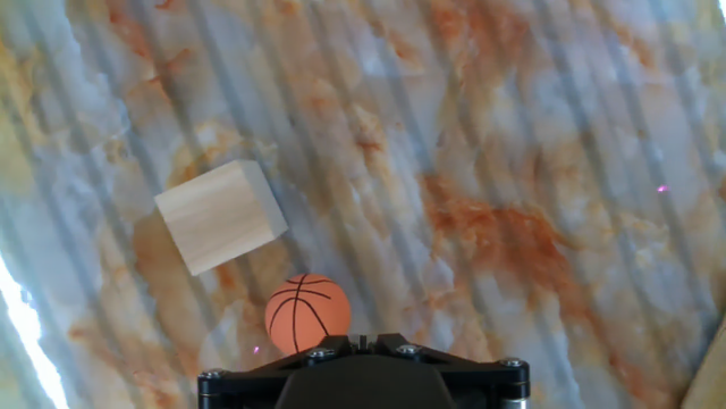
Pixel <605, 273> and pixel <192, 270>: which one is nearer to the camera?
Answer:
Pixel <192, 270>.
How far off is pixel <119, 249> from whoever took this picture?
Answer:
0.404m.
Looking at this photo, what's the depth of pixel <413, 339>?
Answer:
0.407m.
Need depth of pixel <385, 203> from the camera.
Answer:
0.398m.
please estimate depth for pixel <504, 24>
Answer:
0.386m.
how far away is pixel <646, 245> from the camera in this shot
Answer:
0.398m.
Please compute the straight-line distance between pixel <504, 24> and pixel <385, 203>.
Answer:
0.162m.
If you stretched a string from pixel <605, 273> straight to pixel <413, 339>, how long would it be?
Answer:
0.158m.
